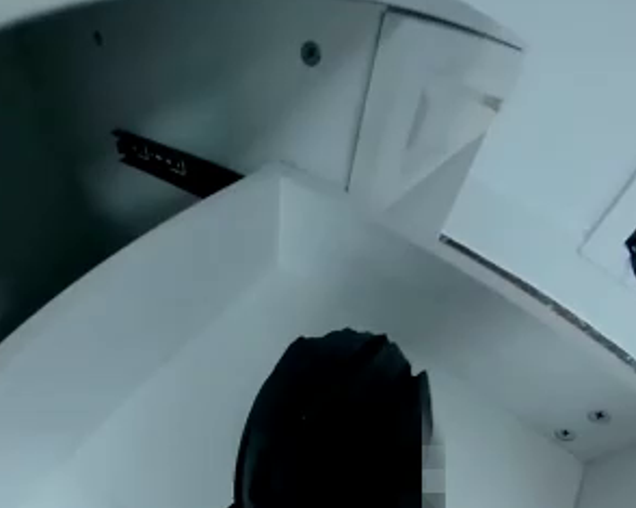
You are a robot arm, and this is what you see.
The straight-line distance between the drawer near (70,444) and the point at (507,333) is 0.272 metres.
Looking at the point at (141,91) and the point at (57,463), what sits nearer the lens is the point at (57,463).
The distance from the camera to the drawer near (70,444) comes out to 0.146 metres.
